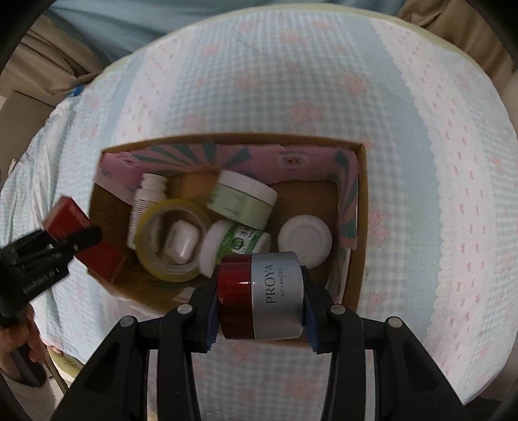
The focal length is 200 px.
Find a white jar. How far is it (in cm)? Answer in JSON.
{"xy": [227, 237], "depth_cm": 18.8}
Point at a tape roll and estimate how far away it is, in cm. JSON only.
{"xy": [159, 268], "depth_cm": 21.5}
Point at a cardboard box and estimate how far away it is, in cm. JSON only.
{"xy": [313, 198], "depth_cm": 22.8}
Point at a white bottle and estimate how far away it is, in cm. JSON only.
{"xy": [153, 185], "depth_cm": 23.8}
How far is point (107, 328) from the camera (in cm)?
28.6
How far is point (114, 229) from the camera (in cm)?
23.3
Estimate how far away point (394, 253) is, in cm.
20.4
